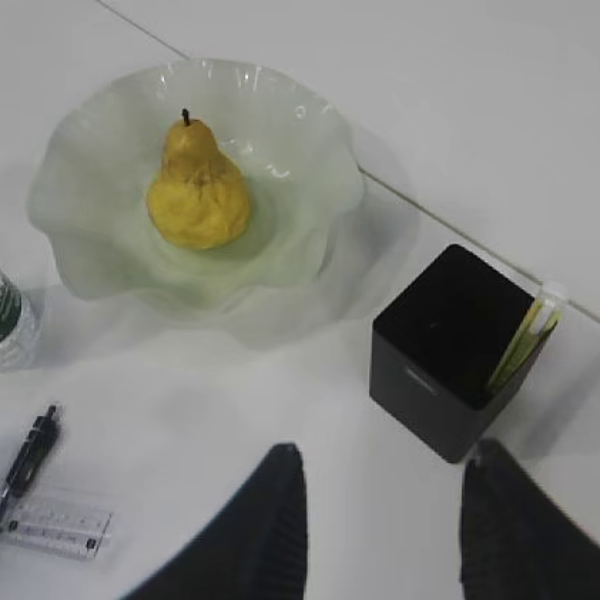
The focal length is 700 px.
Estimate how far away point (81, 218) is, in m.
0.481
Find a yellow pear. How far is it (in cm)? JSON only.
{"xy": [200, 205], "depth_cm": 46.0}
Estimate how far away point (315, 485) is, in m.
0.430
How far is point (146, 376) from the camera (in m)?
0.461
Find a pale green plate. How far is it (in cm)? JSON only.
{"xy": [285, 136], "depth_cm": 53.0}
